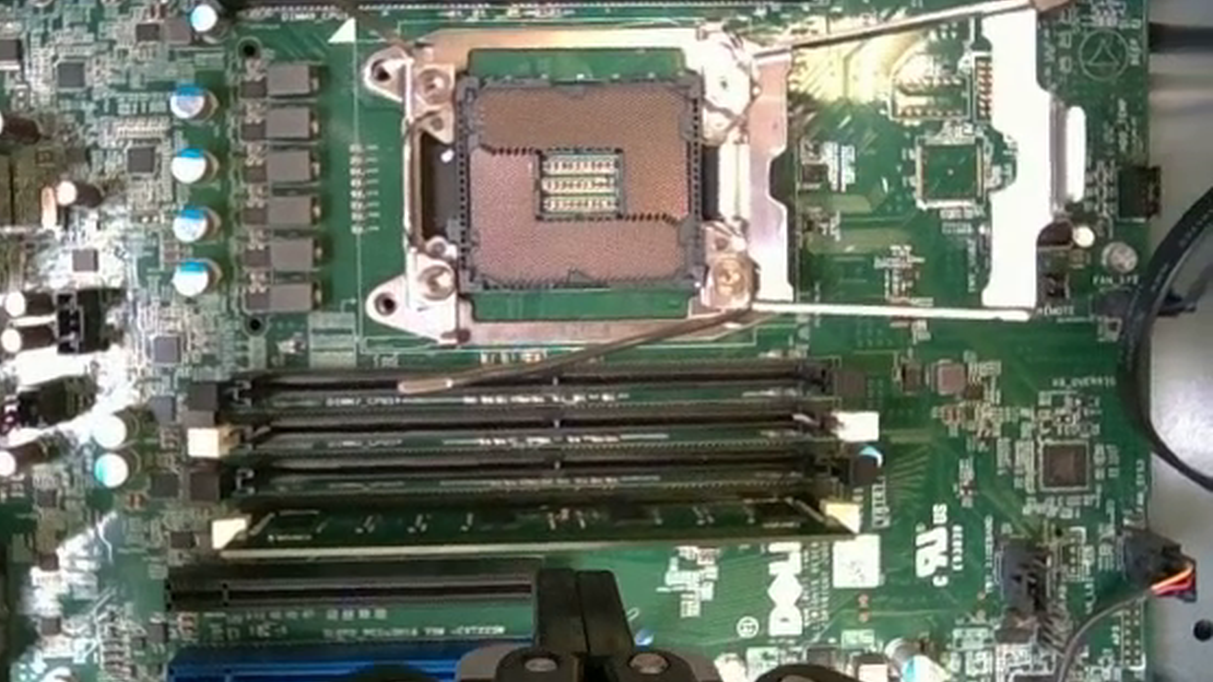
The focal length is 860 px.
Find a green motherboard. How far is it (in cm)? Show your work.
Position in the image: (908, 210)
Edge pixels: (121, 303), (1117, 279)
Size in pixels = sqrt((1117 - 121)^2 + (303 - 279)^2) = 996 px
True size: about 24.7 cm
Depth = focal length * true size / size in pixels = 860 * 24.7 / 996 = 21.3 cm
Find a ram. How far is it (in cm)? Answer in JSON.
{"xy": [534, 519], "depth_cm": 19.6}
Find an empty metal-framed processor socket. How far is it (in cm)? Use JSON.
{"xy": [558, 180], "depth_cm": 21.0}
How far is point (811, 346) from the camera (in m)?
0.212
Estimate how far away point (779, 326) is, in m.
0.212
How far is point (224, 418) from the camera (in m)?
0.204
